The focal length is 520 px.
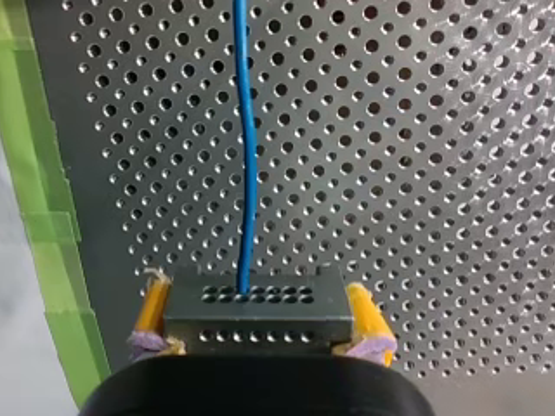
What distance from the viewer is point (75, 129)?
14.54 inches

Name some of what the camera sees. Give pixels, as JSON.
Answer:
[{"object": "connector", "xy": [259, 316]}]

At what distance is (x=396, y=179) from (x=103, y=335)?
0.28m

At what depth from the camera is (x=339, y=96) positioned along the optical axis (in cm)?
35.3

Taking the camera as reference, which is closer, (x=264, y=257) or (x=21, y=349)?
(x=264, y=257)

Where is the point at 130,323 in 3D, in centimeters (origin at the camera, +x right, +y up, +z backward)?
(-12.5, -9.8, -43.6)

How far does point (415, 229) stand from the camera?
391 mm

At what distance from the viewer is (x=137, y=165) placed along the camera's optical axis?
1.241 ft

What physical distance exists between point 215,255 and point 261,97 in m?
0.13

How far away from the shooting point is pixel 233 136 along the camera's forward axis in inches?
14.45

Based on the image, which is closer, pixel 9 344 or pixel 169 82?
pixel 169 82

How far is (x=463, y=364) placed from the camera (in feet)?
1.44

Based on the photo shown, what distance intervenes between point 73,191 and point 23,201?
4.2 cm

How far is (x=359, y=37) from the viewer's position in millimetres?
339

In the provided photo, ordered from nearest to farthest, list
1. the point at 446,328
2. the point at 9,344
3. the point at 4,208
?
the point at 4,208 < the point at 446,328 < the point at 9,344

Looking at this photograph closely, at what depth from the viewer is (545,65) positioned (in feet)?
1.12

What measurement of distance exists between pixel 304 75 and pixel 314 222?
108mm

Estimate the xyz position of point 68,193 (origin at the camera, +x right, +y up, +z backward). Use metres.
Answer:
(-0.158, 0.011, -0.389)
